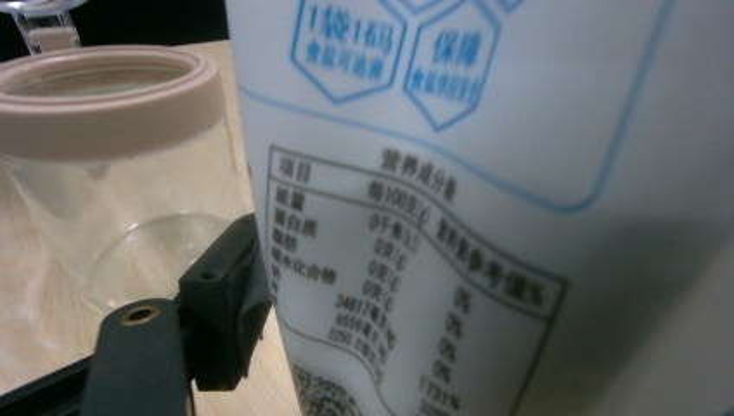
Quick one: depth of the jar at <111, 165> (inches)? Answer in a sentence.
Answer: Along the camera's viewing axis, the jar at <111, 165> is 4.7 in out.
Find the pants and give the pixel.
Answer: I can't find the pants in this picture.
From the camera's viewpoint, is the surface at <123, 165> closer in than the surface at <96, 82>? True or false?
Answer: true
